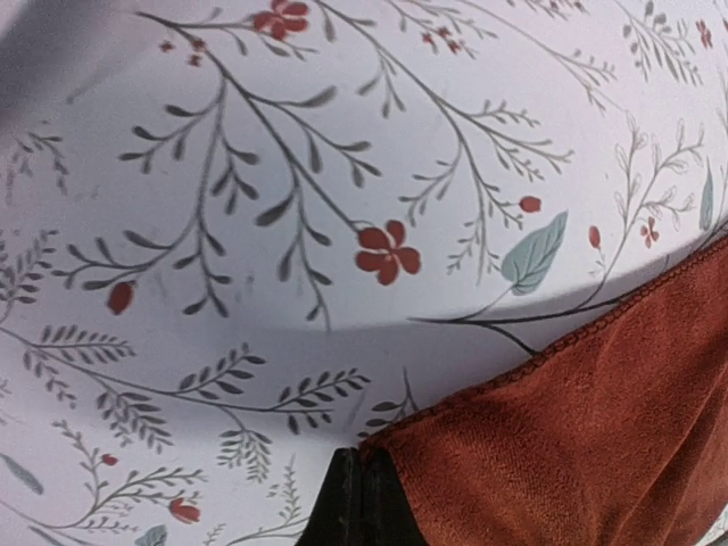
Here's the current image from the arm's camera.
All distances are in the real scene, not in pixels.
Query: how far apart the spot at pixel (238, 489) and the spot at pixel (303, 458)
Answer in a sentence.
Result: Going straight from the spot at pixel (238, 489) to the spot at pixel (303, 458) covers 2.7 cm.
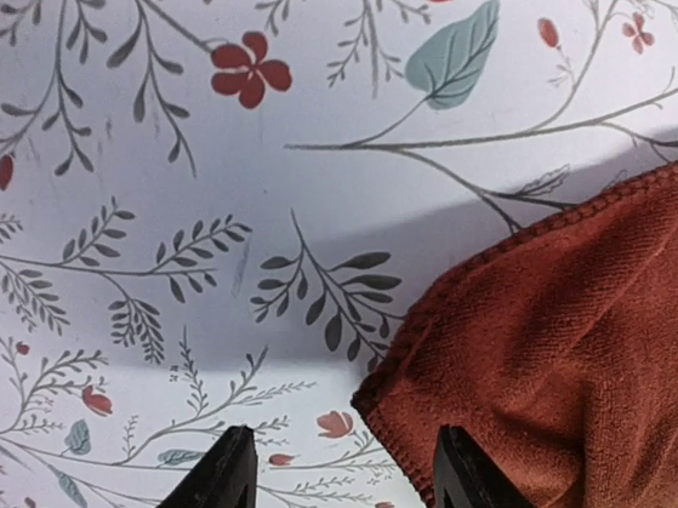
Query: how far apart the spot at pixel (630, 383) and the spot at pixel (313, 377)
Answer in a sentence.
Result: Going straight from the spot at pixel (630, 383) to the spot at pixel (313, 377) covers 10.0 cm.
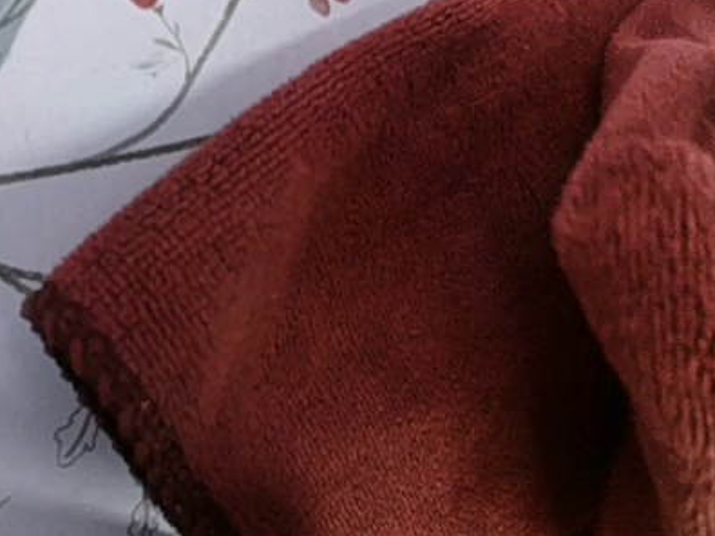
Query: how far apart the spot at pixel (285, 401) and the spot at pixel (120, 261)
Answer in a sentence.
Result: Going straight from the spot at pixel (285, 401) to the spot at pixel (120, 261) covers 3.5 cm.
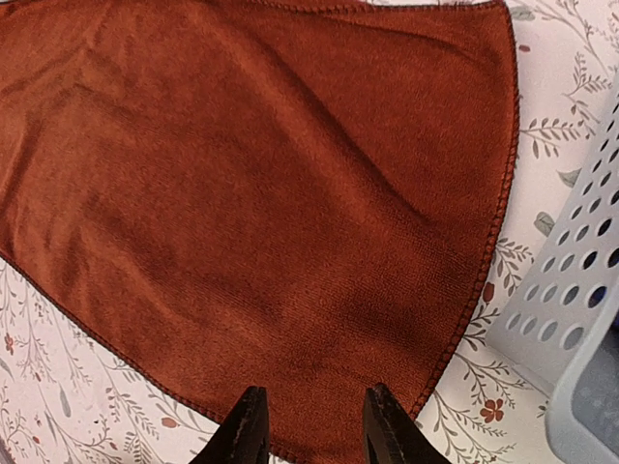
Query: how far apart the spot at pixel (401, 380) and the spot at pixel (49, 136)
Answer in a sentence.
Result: Going straight from the spot at pixel (401, 380) to the spot at pixel (49, 136) covers 29.4 cm.
